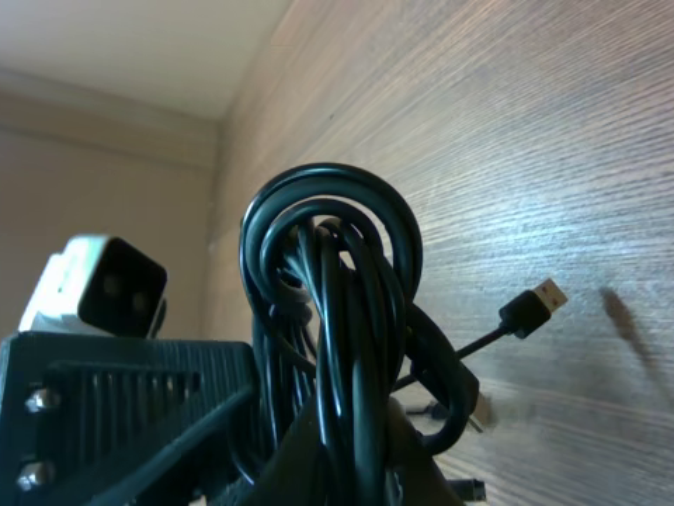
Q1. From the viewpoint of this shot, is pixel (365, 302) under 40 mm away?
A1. No

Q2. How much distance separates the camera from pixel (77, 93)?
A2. 875 mm

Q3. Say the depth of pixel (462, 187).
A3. 271 mm

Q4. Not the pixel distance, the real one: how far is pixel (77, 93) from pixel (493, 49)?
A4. 865 mm

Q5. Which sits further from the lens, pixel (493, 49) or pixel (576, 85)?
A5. Pixel (493, 49)

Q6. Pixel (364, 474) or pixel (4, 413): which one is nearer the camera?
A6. Pixel (364, 474)

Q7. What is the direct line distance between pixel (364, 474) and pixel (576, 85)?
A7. 206 mm

